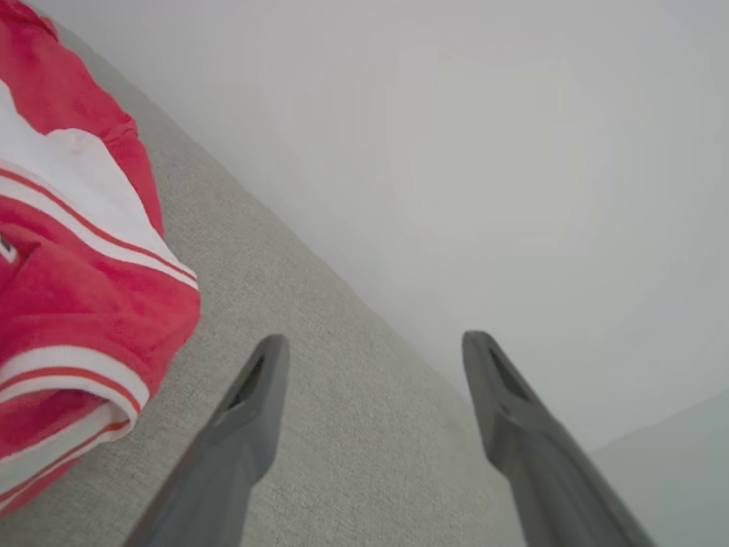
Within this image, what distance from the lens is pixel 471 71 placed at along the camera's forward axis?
46.8 cm

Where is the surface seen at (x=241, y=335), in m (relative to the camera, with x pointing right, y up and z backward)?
(-0.079, -0.040, -0.286)

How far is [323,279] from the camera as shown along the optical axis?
1.397 feet

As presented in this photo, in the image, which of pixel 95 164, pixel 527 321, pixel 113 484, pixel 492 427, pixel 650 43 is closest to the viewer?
pixel 492 427

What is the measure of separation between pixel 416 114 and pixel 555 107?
15.4 cm

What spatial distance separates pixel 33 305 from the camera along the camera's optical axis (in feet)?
0.50

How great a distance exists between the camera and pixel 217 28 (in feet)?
1.54

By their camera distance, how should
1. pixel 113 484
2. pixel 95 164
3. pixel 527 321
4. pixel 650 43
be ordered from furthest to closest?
pixel 527 321, pixel 650 43, pixel 95 164, pixel 113 484

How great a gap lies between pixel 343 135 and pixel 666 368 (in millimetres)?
625

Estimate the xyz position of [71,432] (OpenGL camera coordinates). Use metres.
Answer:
(-0.102, -0.055, -0.153)

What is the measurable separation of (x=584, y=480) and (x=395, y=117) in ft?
1.60

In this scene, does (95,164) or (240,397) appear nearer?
(240,397)

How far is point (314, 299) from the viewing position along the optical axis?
38.4 cm

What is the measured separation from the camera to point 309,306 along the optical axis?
36.9cm

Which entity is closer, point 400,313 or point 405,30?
point 405,30

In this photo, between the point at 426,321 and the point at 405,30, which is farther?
the point at 426,321

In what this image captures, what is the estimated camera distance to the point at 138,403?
17.2 cm

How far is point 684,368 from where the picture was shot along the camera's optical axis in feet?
2.23

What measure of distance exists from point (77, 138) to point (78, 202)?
0.321 ft

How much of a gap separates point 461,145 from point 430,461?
34.7 cm

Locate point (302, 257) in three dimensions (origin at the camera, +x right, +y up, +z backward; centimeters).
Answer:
(-5.9, 1.6, -42.5)

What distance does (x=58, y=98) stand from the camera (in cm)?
29.4

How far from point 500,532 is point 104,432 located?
0.34m
